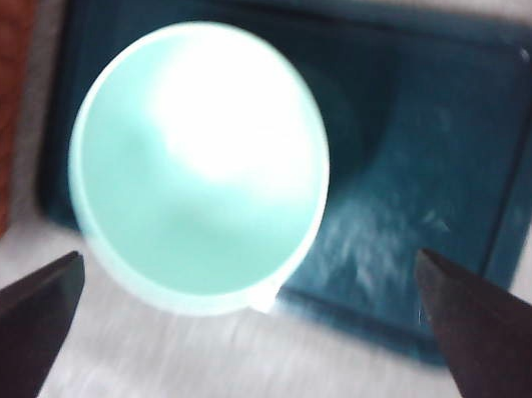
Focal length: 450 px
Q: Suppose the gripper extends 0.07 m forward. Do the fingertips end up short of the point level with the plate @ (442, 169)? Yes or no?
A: yes
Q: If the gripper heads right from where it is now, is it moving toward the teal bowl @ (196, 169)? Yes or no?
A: no
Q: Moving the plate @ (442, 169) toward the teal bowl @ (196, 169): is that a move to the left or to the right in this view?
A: left
